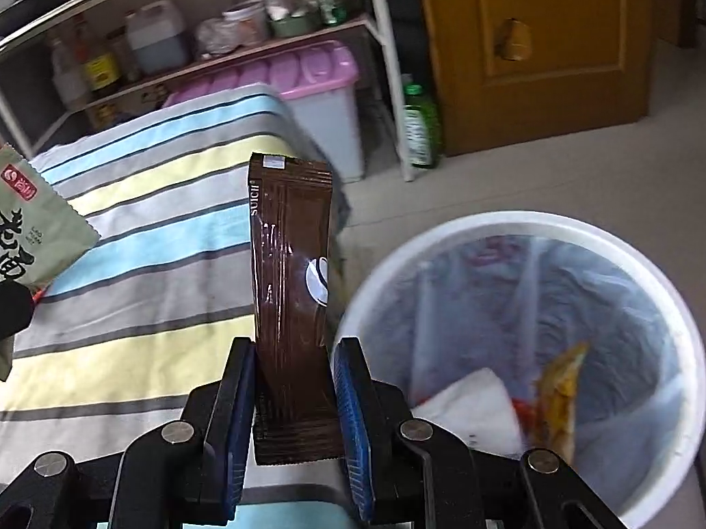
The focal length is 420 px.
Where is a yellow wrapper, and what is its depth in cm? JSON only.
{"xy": [558, 390], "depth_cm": 27.9}
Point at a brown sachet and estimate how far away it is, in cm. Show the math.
Position in the image: (295, 281)
Edge pixels: (254, 309), (328, 307)
Size in pixels = sqrt((328 - 254)^2 + (309 - 307)^2) = 74 px
Real size: about 2.0 cm
Depth = focal length * real size / size in pixels = 420 * 2.0 / 74 = 11.4 cm
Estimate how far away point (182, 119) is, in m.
0.466
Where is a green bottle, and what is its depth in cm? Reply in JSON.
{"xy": [418, 130], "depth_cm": 104.1}
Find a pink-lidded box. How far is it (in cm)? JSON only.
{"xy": [295, 89], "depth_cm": 95.6}
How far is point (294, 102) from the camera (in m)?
0.974
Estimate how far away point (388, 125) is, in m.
1.278
